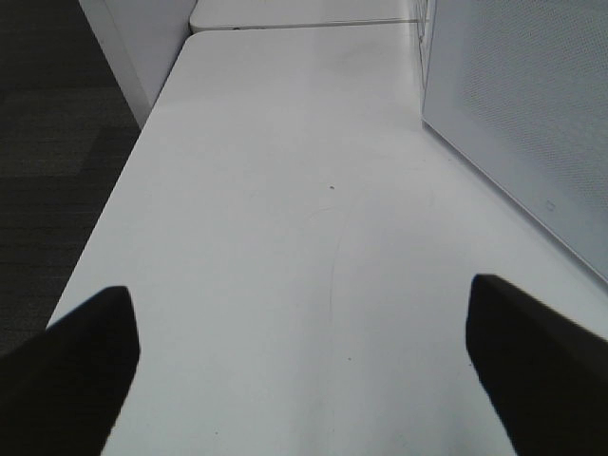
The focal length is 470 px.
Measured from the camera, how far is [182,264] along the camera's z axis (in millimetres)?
445

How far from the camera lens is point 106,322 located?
0.104m

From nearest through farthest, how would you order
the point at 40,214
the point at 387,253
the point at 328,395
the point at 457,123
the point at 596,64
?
the point at 596,64, the point at 328,395, the point at 387,253, the point at 457,123, the point at 40,214

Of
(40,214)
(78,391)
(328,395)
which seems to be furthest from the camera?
(40,214)

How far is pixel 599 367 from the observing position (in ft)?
0.253

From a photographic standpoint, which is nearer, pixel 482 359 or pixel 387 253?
pixel 482 359

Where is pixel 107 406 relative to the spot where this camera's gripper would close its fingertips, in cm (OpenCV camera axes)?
(-4.3, 1.2, -1.6)

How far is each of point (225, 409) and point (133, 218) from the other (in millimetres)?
233

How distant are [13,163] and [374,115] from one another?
1652 mm

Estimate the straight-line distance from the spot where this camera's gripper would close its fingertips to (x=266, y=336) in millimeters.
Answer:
279

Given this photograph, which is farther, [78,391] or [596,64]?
[596,64]

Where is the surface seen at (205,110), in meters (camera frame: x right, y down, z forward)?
(-0.124, -0.124, 0.605)

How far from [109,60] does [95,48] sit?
6.417 ft

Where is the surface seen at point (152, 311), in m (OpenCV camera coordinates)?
(-0.132, 0.092, 0.416)

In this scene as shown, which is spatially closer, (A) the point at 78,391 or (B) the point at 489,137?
(A) the point at 78,391

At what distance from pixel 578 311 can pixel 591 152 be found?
0.415 feet

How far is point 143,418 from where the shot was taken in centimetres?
35.5

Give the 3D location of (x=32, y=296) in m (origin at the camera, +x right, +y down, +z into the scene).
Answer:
(-0.762, 0.254, 1.340)

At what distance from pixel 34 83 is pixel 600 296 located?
2321 millimetres

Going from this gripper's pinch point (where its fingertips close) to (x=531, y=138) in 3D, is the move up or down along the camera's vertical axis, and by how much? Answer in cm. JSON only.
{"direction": "up", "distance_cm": 8.8}

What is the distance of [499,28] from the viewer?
371 mm

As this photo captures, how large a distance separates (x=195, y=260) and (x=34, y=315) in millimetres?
1088

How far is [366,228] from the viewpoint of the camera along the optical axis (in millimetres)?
451

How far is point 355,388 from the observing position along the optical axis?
35.2 centimetres

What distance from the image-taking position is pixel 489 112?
16.60 inches

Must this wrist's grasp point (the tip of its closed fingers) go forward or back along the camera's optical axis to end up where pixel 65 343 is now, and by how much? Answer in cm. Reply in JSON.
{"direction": "back", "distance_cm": 3.1}

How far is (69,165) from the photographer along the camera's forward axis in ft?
5.583
